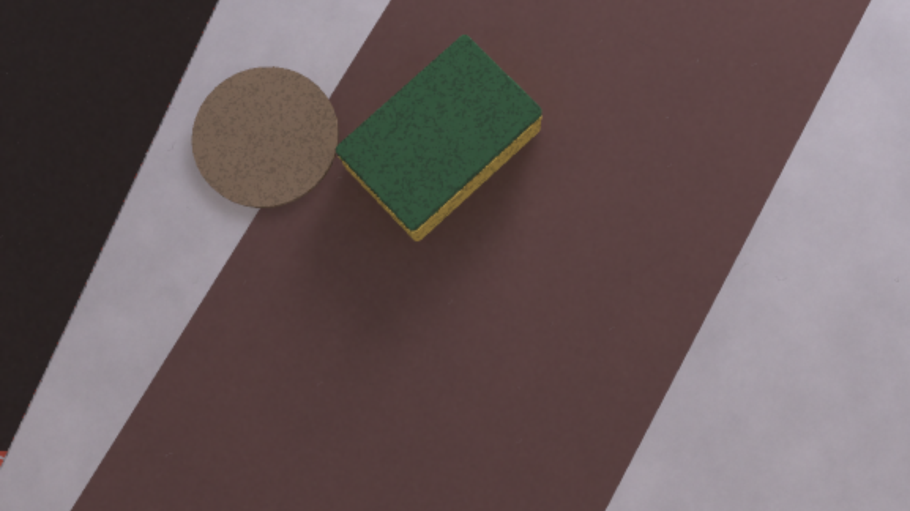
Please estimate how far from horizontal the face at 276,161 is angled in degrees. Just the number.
0
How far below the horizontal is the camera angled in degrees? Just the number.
79
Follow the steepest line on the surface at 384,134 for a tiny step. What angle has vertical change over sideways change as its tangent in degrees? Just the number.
0
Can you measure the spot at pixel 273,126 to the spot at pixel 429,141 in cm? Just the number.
11
